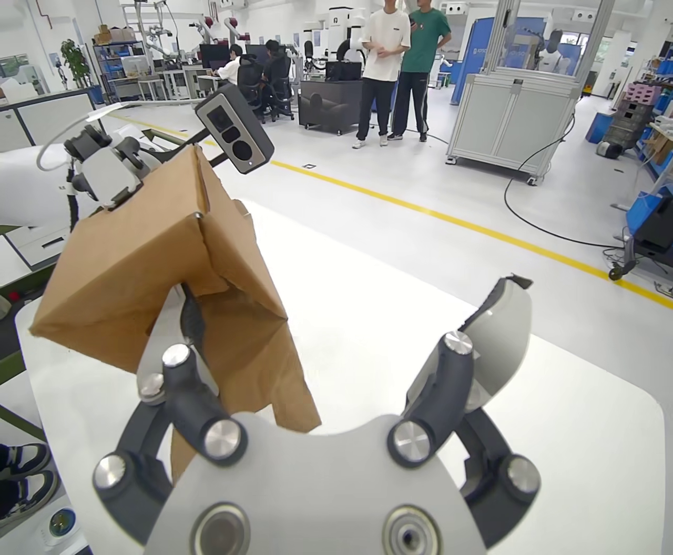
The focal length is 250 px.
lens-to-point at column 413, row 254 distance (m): 1.67
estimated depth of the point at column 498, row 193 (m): 2.36
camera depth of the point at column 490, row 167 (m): 2.87
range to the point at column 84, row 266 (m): 0.11
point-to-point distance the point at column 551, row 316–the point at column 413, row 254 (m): 0.81
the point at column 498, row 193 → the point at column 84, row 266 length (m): 2.96
